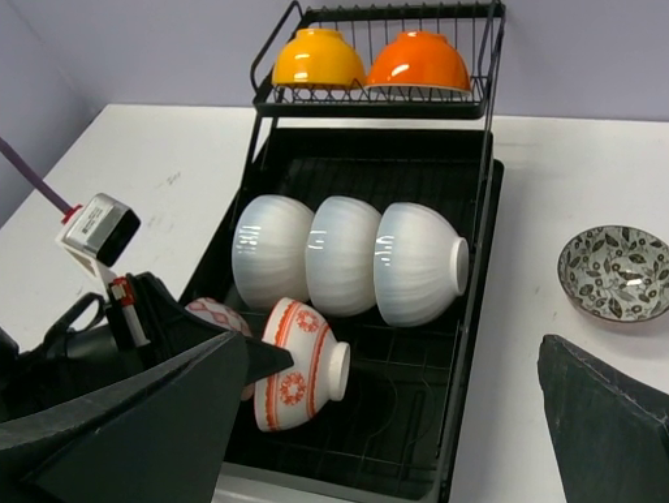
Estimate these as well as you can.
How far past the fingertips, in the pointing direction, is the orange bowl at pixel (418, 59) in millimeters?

430

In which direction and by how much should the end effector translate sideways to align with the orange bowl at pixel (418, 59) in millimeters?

right: 13

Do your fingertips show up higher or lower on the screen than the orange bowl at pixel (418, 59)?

lower

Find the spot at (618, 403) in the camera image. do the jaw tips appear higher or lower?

higher

